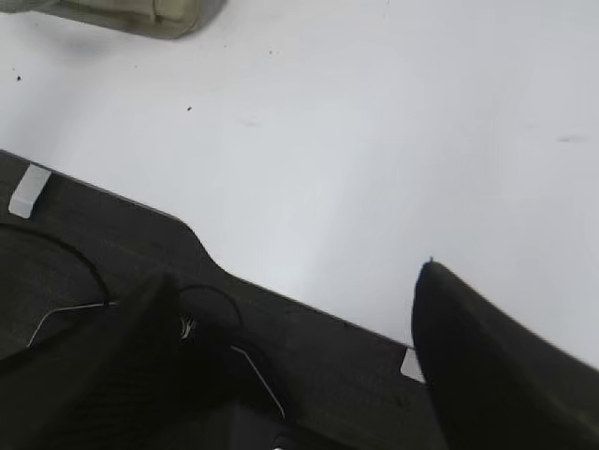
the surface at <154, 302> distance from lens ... 101 millimeters
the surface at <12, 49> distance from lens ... 403 millimeters
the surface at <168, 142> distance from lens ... 366 millimeters
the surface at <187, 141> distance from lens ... 365 millimeters
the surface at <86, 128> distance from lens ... 375 millimeters
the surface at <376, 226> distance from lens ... 332 millimeters
